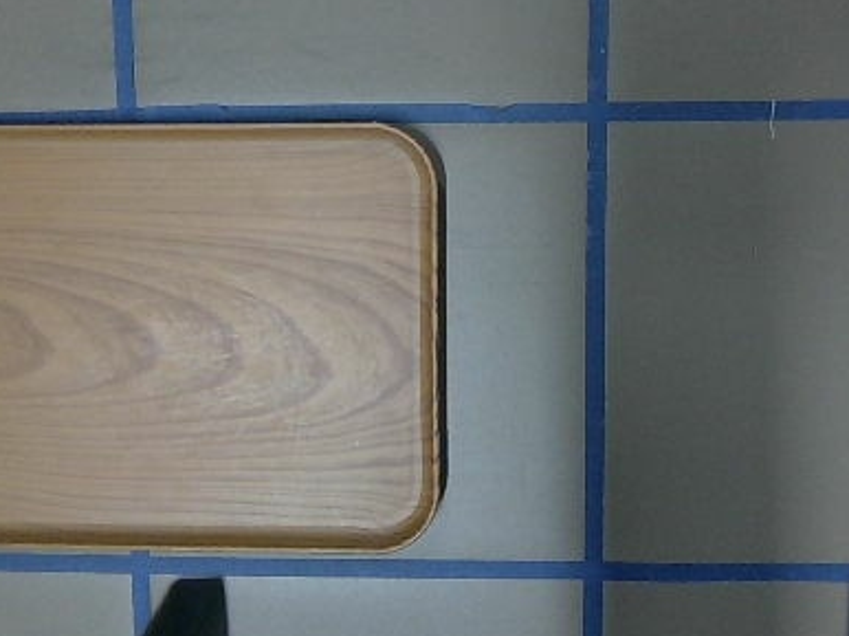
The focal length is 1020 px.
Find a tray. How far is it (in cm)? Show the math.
Position in the image: (141, 337)
Edges: (144, 126), (144, 546)
Span in pixels = 546 − 126 = 420 px
Actual span ≈ 22.4 cm
Depth = focal length × actual span ÷ span in pixels = 1020 × 22.4 ÷ 420 = 54.4 cm
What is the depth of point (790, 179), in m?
0.51
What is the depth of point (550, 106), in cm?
51.6
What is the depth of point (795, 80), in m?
0.51
